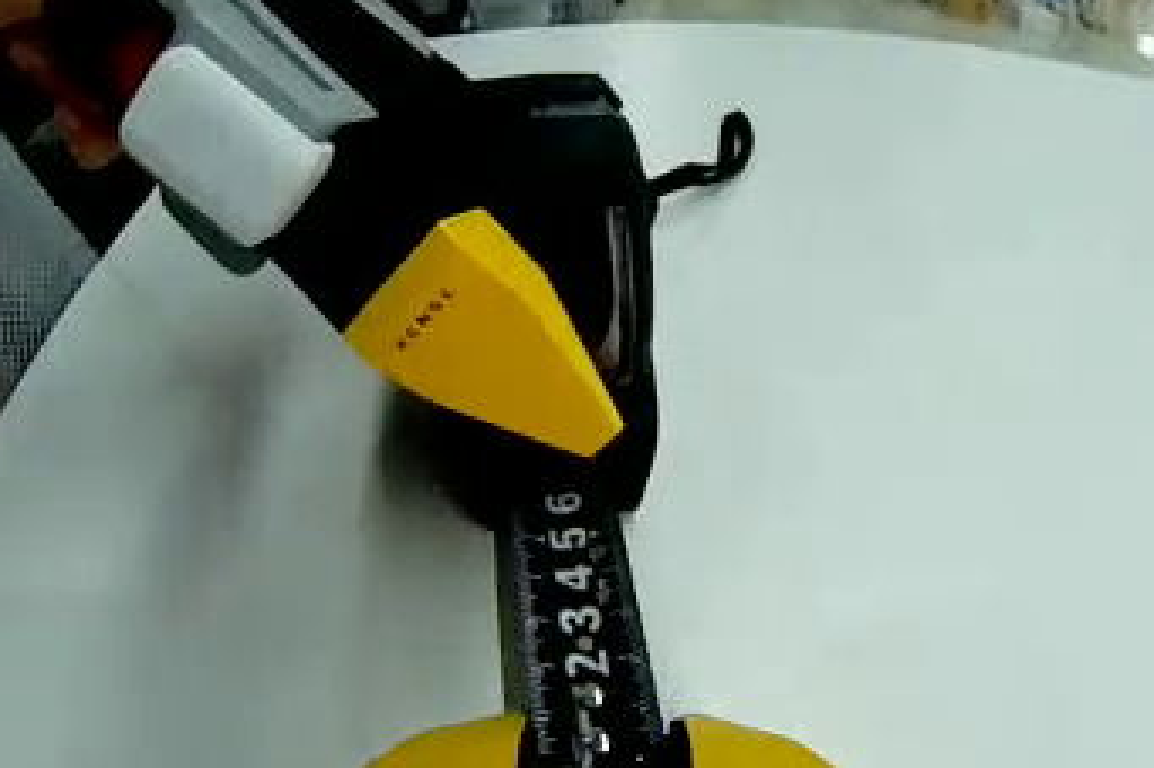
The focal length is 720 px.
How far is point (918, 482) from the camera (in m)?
0.178
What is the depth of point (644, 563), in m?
0.162
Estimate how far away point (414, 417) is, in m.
0.200
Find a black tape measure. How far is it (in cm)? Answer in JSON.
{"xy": [570, 617], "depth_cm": 13.0}
